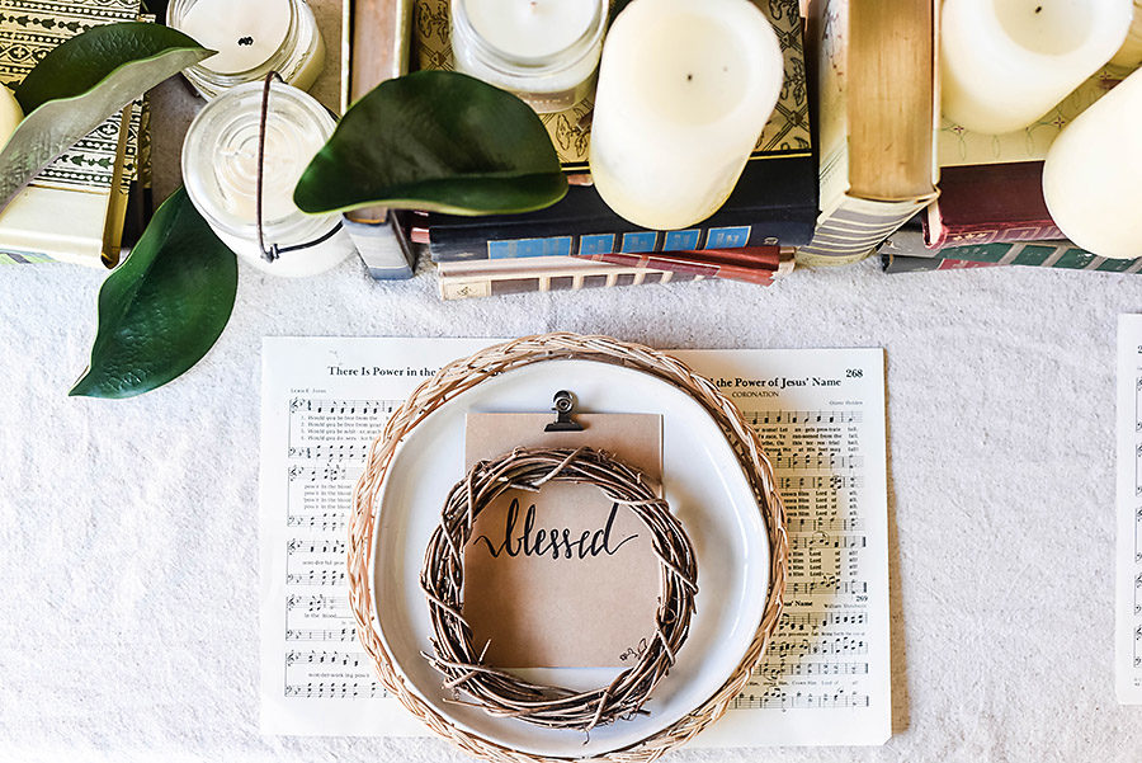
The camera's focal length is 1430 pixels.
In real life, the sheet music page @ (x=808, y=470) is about 44.0 centimeters long.
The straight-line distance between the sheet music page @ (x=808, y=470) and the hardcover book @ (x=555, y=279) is 22.6 centimeters.
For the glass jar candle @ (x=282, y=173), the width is 10.2 centimeters.
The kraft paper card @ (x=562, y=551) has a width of 12.8 centimeters.
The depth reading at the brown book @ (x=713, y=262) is 94.1 centimeters.
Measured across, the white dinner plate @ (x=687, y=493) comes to 26.8 centimeters.
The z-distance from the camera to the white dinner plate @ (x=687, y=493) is 98.6 centimeters.
